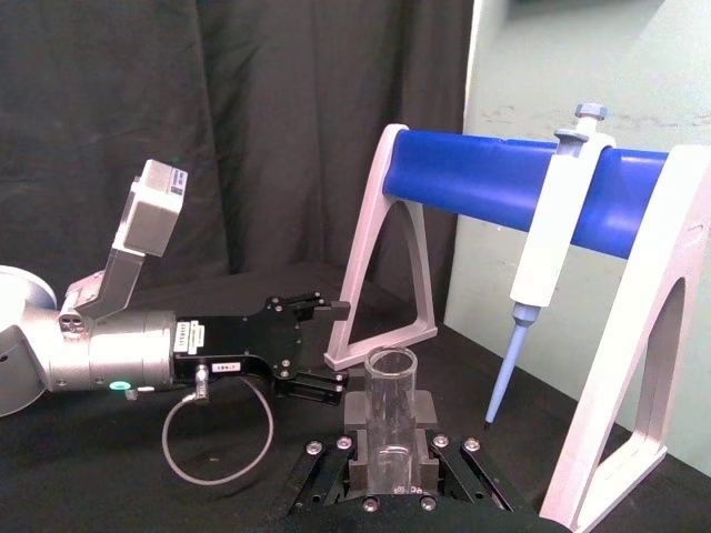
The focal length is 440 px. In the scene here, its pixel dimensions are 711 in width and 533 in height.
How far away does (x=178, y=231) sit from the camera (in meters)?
0.726

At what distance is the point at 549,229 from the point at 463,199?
4.44 inches

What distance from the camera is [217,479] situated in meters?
0.370

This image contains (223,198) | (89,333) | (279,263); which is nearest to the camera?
(89,333)

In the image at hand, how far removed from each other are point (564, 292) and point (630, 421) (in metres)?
0.244

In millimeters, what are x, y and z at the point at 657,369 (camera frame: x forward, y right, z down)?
(346, 241, 81)

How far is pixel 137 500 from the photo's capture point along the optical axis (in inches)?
13.71

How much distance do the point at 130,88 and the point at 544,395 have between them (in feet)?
2.218

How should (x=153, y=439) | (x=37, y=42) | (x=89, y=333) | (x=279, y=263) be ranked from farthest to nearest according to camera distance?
1. (x=279, y=263)
2. (x=37, y=42)
3. (x=153, y=439)
4. (x=89, y=333)

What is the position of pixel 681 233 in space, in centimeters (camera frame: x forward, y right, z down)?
(25.5, 19.3, -2.0)

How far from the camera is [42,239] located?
2.094ft

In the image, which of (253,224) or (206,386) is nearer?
(206,386)

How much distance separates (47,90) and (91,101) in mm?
51

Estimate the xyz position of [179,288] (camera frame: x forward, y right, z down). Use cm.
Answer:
(74.6, -29.9, 3.6)

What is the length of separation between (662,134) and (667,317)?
0.427 meters

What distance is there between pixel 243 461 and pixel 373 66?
2.215ft

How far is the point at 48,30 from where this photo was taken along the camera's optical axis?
552 millimetres

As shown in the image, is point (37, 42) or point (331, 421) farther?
point (37, 42)

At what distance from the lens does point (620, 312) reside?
272 millimetres

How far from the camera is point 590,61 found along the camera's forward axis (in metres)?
0.673

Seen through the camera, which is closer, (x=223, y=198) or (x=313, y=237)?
(x=223, y=198)

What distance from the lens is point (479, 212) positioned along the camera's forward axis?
37.8 cm

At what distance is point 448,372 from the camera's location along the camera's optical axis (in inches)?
20.83
